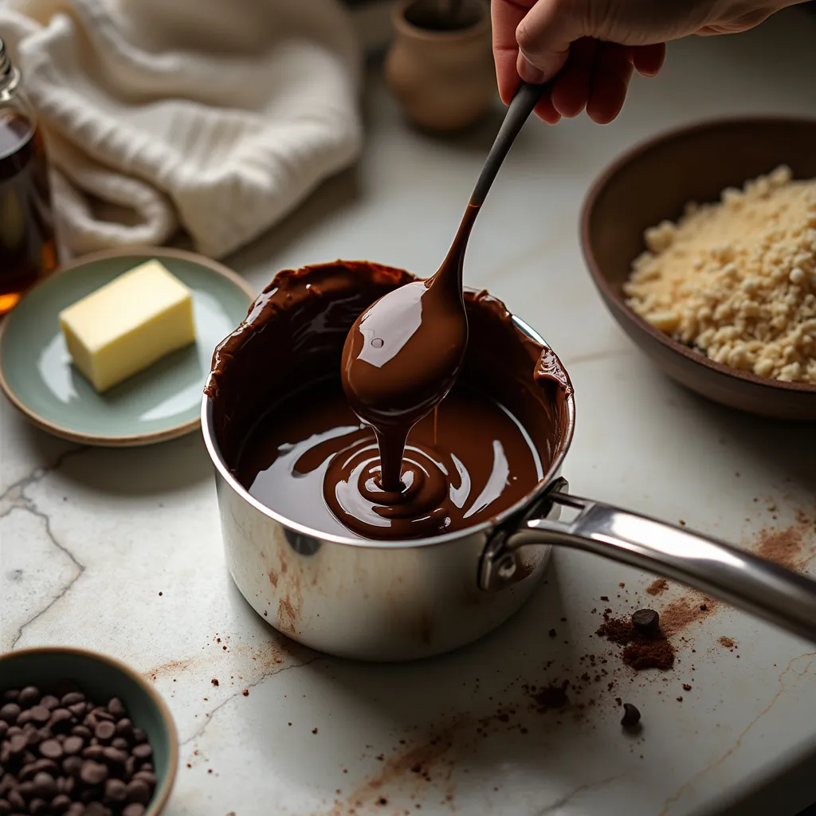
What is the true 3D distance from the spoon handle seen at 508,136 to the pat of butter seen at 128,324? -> approx. 21.7 centimeters
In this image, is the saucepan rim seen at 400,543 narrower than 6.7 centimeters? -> no
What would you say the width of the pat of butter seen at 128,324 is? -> approx. 4.5 centimeters
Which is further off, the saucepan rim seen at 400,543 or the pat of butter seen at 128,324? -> the pat of butter
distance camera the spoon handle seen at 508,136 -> approx. 67.6 centimeters
